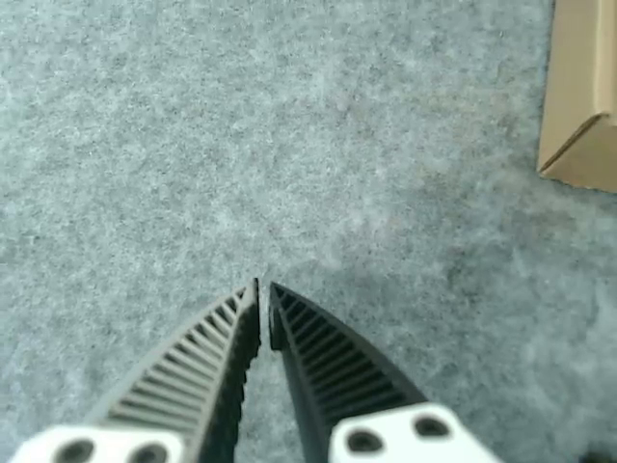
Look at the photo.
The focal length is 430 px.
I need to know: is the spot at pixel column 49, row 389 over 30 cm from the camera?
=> No
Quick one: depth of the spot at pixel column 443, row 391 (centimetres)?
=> I'd say 15 cm.
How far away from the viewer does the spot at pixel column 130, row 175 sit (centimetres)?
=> The depth is 18 cm.
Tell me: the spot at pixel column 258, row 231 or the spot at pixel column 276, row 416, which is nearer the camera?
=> The spot at pixel column 276, row 416 is nearer.
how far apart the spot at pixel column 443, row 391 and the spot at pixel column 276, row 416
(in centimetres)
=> I get 6 cm.
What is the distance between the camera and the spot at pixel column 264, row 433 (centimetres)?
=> 15 cm.
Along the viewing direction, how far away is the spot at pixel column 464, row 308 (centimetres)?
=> Looks like 16 cm.
